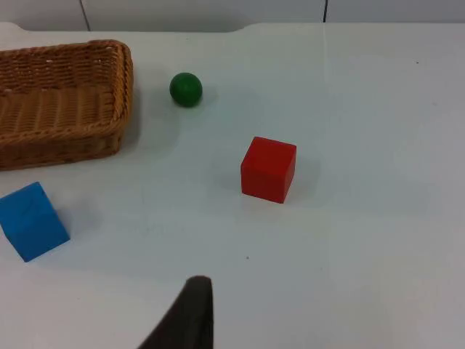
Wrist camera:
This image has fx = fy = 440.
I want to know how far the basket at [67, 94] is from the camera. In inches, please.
Roughly 23.9 in from the viewpoint.

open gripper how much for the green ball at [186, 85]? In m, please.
roughly 0.043 m

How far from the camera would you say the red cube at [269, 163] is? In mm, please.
461 mm from the camera.

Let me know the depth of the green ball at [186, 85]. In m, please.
Depth: 0.575 m.

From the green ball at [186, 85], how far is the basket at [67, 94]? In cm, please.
My estimate is 16.8 cm.

